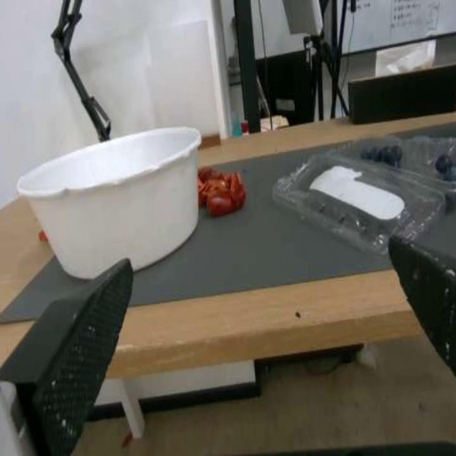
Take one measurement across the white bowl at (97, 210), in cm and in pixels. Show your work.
Physical span ≈ 17.8 cm
Endpoints: (41, 226), (196, 185)
Span in the image = √((196 − 41)² + (226 − 185)²) = 160 px
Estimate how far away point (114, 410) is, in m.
1.121
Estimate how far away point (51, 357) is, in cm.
7.2
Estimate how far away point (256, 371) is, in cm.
122.7
